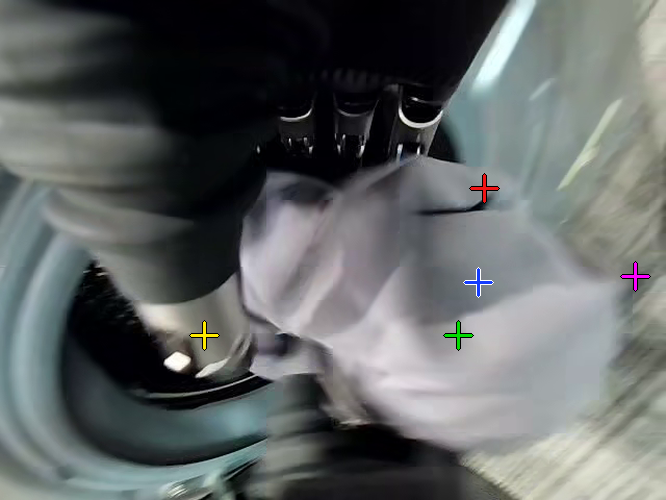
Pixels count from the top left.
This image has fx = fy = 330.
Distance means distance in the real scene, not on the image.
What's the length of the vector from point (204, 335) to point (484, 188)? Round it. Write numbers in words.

Eight centimetres

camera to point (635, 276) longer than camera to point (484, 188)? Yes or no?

Yes

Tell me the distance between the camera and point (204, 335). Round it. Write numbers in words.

Eight centimetres

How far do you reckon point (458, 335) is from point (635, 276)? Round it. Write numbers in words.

Forty-eight centimetres

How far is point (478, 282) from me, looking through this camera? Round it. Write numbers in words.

Seven centimetres

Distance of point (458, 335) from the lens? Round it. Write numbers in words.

Seven centimetres

